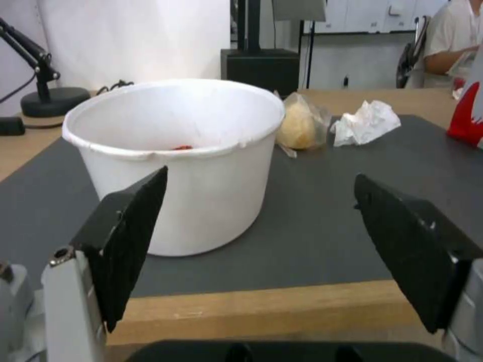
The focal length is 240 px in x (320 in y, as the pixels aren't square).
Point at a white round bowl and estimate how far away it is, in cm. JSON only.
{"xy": [181, 161], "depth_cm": 18.2}
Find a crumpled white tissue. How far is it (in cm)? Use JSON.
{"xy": [366, 122], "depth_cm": 41.6}
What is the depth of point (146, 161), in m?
0.18
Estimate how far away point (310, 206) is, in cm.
29.7
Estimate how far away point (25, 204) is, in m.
0.29
